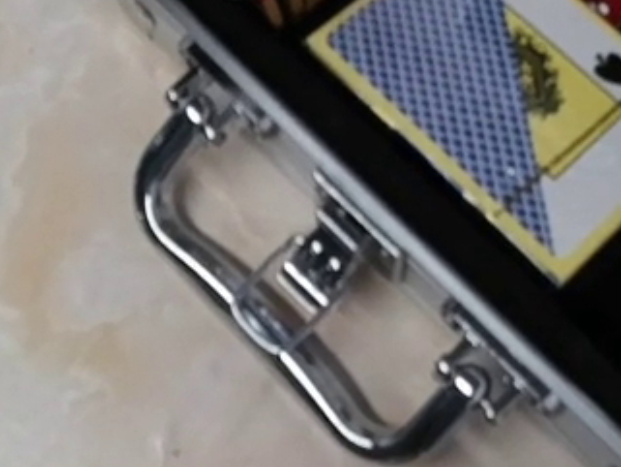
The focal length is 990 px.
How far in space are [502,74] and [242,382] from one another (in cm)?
10.3

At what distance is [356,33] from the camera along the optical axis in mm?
255

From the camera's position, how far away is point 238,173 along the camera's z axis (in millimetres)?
269

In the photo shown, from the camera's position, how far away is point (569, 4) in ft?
0.852

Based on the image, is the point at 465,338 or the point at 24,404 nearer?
the point at 465,338

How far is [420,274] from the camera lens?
231 millimetres

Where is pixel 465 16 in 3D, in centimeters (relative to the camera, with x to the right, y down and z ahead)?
(4.1, -5.8, 25.8)

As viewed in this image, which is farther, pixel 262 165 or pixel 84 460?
pixel 262 165

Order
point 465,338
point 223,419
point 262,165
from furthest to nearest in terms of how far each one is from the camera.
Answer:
point 262,165 > point 223,419 > point 465,338

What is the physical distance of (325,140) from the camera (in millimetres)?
237

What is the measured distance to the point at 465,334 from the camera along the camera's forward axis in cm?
22.3

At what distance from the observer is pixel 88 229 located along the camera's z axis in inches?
10.35

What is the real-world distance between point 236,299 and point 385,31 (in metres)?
0.080

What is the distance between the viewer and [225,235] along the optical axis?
262mm

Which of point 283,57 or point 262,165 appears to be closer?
point 283,57

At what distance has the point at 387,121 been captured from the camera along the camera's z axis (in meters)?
0.246

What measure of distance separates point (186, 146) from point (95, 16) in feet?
0.216

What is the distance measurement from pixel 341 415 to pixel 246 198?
0.216 ft

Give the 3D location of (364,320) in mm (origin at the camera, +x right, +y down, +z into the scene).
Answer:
(14, 22, 254)

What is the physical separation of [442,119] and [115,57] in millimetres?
99

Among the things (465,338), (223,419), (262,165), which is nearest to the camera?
(465,338)

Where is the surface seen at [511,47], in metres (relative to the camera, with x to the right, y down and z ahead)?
(0.053, -0.049, 0.254)

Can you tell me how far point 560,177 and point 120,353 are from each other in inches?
4.72
